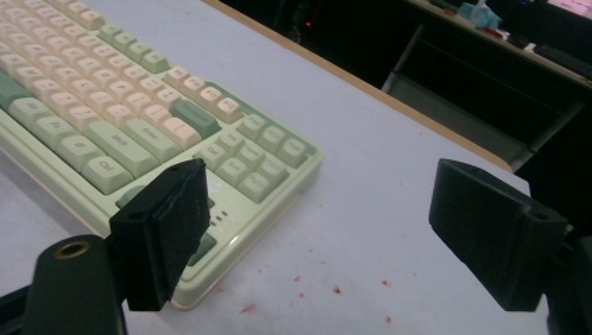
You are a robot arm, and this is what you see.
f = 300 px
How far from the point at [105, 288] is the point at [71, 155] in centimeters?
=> 15.6cm
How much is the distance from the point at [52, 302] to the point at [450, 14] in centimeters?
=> 133.3cm
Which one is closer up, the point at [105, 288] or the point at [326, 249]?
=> the point at [105, 288]
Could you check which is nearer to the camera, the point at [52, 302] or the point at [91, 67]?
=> the point at [52, 302]
